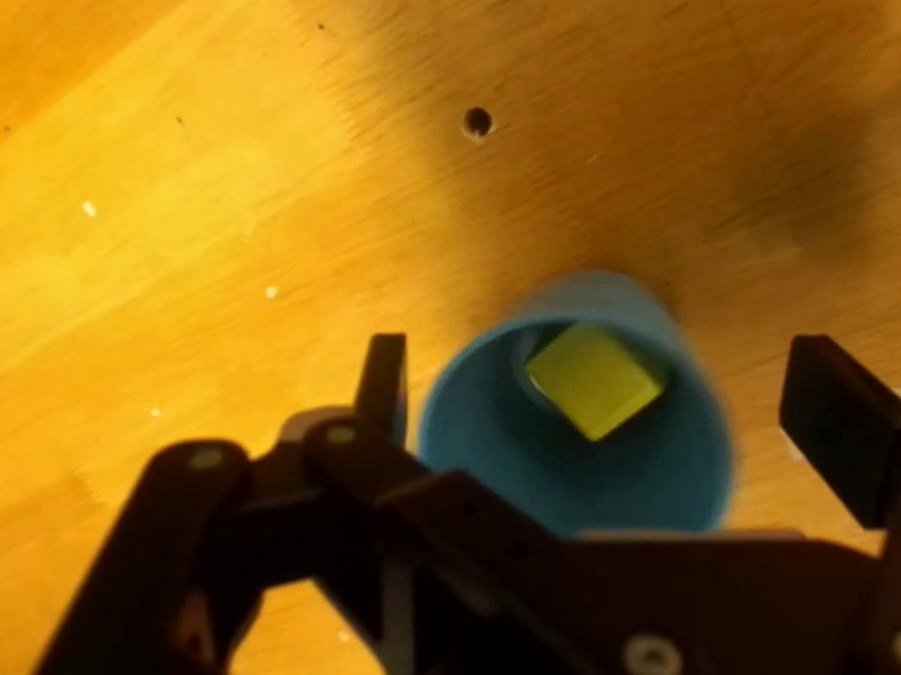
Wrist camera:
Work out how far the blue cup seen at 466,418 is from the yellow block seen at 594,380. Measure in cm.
Just about 4.4 centimeters.
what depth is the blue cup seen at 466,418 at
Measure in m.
Roughly 0.249 meters from the viewpoint.
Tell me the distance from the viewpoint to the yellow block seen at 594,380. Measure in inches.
About 9.7 inches from the camera.
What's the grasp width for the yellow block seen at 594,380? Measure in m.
Just about 0.036 meters.
